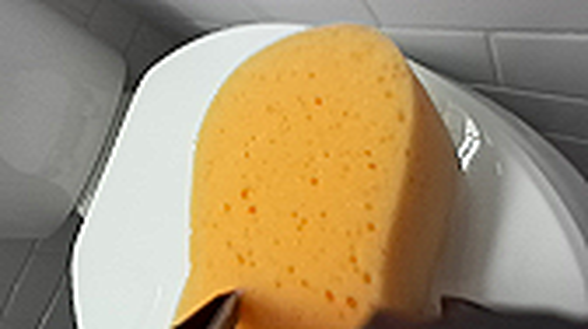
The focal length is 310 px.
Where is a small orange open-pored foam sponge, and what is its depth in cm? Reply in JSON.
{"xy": [327, 166], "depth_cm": 11.3}
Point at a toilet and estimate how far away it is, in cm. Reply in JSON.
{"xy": [516, 260], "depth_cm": 12.4}
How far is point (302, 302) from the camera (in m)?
0.104
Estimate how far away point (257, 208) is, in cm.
12.8
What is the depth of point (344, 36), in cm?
12.5
